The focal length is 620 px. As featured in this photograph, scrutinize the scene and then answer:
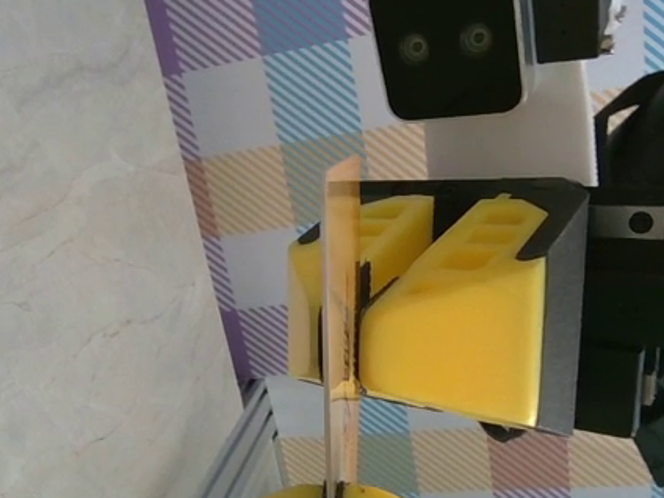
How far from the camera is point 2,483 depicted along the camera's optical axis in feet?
1.052

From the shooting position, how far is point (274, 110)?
25.32 inches

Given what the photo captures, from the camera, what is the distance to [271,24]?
24.42 inches

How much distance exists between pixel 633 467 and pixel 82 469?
1.911 ft

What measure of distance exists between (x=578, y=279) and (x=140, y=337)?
1.307 ft

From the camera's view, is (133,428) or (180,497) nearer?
(133,428)

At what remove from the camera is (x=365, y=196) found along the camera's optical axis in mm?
190

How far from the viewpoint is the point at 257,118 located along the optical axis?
64.8 centimetres

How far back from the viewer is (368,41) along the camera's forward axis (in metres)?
0.611

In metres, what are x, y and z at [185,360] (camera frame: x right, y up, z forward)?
(-0.131, -0.100, 0.544)

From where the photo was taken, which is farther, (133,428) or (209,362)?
(209,362)

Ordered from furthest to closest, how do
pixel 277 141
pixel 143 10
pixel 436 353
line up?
pixel 277 141
pixel 143 10
pixel 436 353

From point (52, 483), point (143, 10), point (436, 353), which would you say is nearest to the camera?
point (436, 353)

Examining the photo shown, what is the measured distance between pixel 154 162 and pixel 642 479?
2.032 ft

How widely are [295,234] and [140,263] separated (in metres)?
0.220

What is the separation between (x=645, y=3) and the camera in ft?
1.766

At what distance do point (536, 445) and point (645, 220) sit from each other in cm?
58.4

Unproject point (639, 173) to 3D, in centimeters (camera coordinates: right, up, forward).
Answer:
(11.0, 2.7, 22.2)

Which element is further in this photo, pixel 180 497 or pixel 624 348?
pixel 180 497

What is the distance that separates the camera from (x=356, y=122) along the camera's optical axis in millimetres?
634

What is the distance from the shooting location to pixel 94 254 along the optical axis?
0.434 m

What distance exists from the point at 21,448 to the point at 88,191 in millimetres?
181

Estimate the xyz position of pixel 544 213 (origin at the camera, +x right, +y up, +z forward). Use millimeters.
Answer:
(48, 8, 141)
